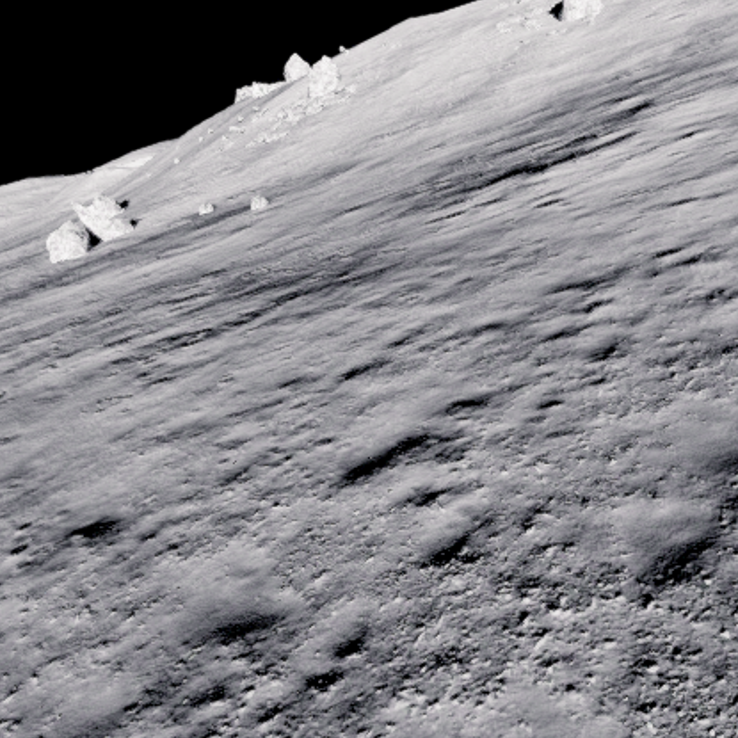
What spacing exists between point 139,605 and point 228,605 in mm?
1308

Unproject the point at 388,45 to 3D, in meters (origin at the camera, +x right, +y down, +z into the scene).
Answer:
(2.36, -33.03, 60.38)

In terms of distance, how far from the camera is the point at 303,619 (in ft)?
18.8

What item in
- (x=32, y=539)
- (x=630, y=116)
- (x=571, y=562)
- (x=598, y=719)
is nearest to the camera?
(x=598, y=719)

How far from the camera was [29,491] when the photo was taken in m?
10.9

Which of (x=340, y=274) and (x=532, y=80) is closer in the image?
(x=340, y=274)

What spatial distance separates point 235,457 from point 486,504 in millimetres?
4586

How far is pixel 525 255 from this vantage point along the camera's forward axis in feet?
42.7

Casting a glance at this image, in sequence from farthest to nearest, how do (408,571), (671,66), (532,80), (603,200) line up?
(532,80) > (671,66) > (603,200) > (408,571)

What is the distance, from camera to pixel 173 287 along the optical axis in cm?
2326

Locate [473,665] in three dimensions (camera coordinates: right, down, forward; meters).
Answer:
(0.89, 2.48, 4.55)

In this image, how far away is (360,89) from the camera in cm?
5399

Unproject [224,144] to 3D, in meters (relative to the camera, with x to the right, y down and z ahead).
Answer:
(-14.08, -22.31, 60.09)

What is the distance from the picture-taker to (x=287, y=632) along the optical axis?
565cm

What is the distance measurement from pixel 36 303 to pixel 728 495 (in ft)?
110

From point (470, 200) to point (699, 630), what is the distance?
56.3 ft

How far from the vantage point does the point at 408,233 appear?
59.8 feet

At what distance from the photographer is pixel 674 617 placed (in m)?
4.26

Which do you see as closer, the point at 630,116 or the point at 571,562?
the point at 571,562

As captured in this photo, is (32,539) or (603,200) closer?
(32,539)

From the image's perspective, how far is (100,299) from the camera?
86.0 ft

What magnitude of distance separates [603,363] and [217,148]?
199ft

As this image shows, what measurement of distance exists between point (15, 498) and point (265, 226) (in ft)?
66.6
